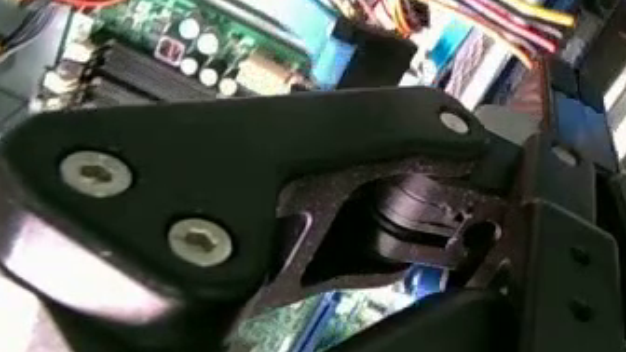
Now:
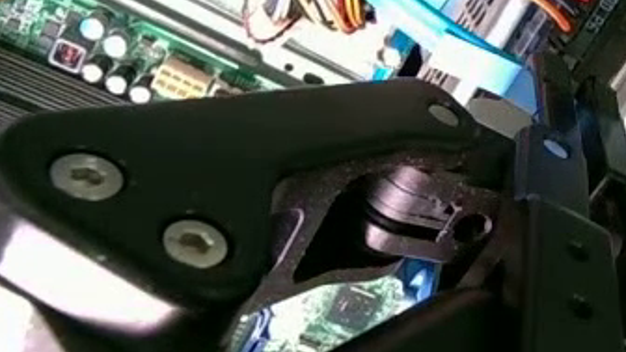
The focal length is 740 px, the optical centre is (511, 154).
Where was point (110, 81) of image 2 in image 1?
[204, 73]
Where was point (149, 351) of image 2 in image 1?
on the gripper
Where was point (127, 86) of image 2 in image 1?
[218, 78]
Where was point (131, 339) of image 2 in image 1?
on the gripper
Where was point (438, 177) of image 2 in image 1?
moved
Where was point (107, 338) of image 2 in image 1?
on the gripper
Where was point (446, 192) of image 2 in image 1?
moved
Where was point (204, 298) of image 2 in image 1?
on the gripper
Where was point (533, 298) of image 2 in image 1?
on the gripper
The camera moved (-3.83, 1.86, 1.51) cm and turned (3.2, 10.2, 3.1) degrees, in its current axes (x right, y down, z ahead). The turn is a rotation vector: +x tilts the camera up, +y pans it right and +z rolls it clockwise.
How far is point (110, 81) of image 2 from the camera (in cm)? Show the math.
Same point in image 1: (204, 73)
Lens distortion: small
With the camera's turn undone = (204, 73) rotated by (-3.2, -10.2, -3.1) degrees = (34, 131)
Shift in x = 34 - 110 = -76 px
Pixels from centre = 34 - 511 = -477 px
Depth = (focal length * move right - pixels from centre * move ahead) / shift = (740 * (-3.83) - (-477) * 1.51) / (-76) = (-2834.2 - (-720.27)) / (-76) = -2113.93 / (-76) = 27.8 cm
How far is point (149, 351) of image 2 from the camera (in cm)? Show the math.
Same point in image 1: it moves with the camera, so can't triangulate
Estimated depth ≈ 6.9 cm
